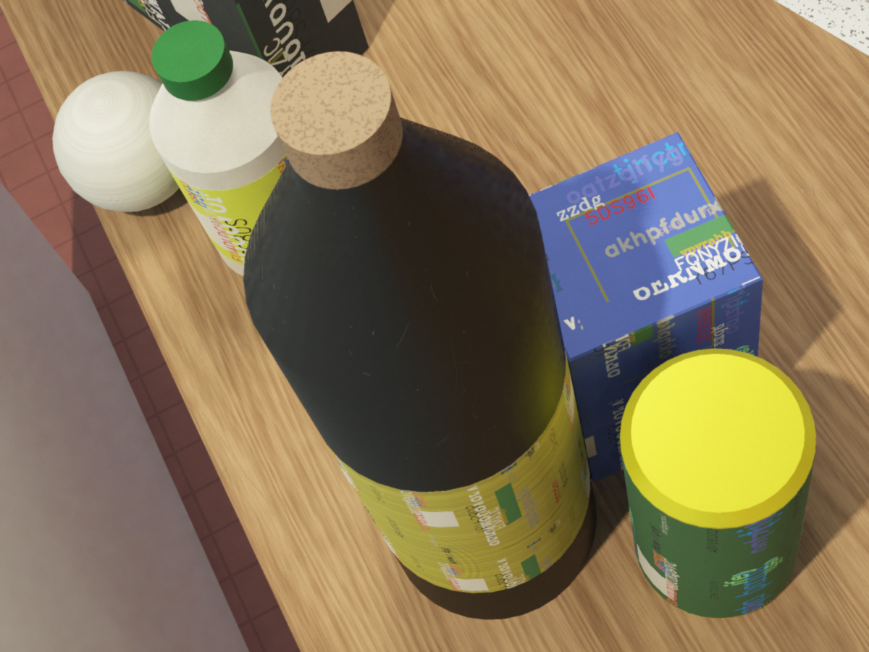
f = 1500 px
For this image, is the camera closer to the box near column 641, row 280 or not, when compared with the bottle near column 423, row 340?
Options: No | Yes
No
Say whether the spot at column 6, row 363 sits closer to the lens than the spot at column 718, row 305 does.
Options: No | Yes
No
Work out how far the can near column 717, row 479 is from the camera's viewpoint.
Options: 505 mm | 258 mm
505 mm
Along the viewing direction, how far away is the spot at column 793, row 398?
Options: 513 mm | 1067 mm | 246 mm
513 mm
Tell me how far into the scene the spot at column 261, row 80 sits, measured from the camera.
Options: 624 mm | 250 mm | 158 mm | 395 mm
624 mm
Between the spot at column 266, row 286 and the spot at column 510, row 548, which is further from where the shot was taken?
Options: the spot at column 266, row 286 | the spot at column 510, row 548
the spot at column 510, row 548
